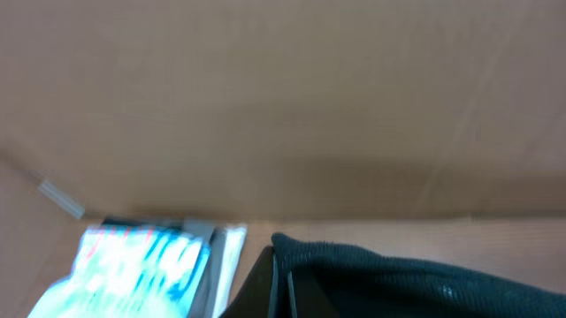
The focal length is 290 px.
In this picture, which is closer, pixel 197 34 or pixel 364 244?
pixel 197 34

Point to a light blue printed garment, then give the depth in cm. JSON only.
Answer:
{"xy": [142, 266], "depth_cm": 42.6}

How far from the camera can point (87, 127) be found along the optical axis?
441 mm

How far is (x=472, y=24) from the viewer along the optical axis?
0.967ft

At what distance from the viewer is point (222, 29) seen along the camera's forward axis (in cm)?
31.0

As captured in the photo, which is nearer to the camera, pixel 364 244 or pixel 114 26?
pixel 114 26

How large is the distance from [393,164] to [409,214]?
184 millimetres

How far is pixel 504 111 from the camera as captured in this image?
0.383 meters

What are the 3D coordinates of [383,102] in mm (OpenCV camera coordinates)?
(130, -76, 377)

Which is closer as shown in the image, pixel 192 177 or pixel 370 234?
pixel 192 177

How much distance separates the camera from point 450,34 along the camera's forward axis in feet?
0.993

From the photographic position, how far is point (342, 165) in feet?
1.586

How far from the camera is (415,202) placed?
0.565 metres

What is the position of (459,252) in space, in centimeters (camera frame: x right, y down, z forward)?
(35.0, 18.5, 56.8)

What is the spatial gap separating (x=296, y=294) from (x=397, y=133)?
0.400 metres

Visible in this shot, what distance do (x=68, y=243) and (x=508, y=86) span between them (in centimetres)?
87.9

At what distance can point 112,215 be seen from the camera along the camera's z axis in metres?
0.668

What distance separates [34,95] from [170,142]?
0.187 meters

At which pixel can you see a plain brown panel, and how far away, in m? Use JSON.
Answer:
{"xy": [283, 106], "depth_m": 0.389}
